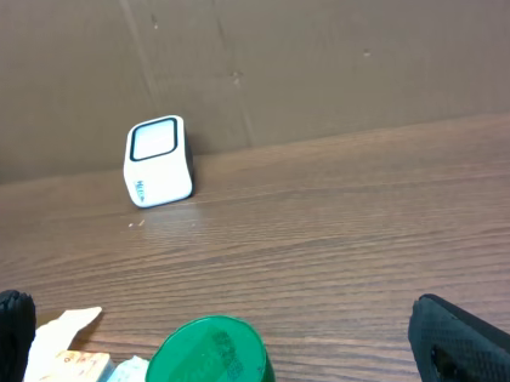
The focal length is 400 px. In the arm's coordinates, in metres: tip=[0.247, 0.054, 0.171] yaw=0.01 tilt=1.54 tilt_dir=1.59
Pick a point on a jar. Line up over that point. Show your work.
Jar: at (209, 358)
Spot straight below the gripper: below the picture
Offset right in the picture ≈ -0.035 m
Offset up in the picture ≈ 0.072 m
Picture right, in the arm's axes = (cos(yaw), sin(yaw)) = (cos(0.01), sin(0.01)) = (1.000, 0.010)
Picture up, in the arm's axes = (-sin(yaw), cos(yaw)) = (-0.010, 1.000)
Move = offset right × picture right + offset up × picture up = -0.035 × (1.000, 0.010) + 0.072 × (-0.010, 1.000) = (-0.036, 0.072) m
Target = tip + move = (0.247, 0.054) + (-0.036, 0.072) = (0.211, 0.126) m
Distance to move = √((-0.036)² + 0.072²) = 0.080 m
Lined up to begin with (within 0.02 m)? 0.080 ≥ 0.02, so no
